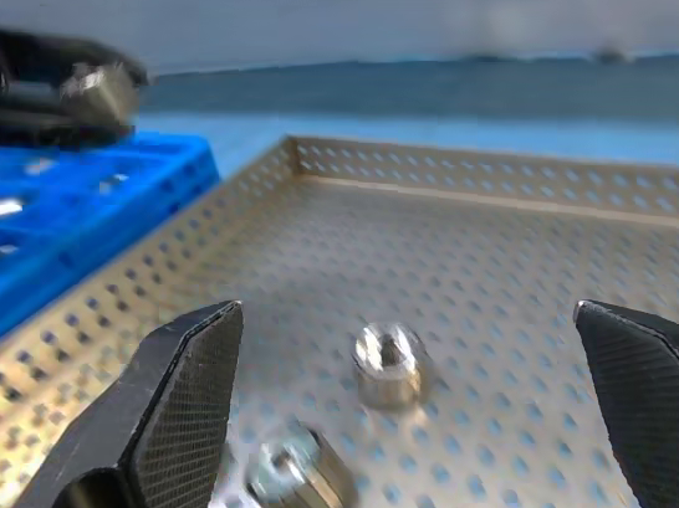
Judge whether the point at (342, 348) lies more than 20 inches away from the camera. Reply YES or NO.

NO

Report the depth value at the point at (662, 239).

11.5 inches

Looking at this photo, is the point at (409, 391) or the point at (151, 175) farther from where the picture was taken?

the point at (151, 175)

Identify the one closer to the camera: the point at (29, 370) or the point at (387, 221).

the point at (29, 370)

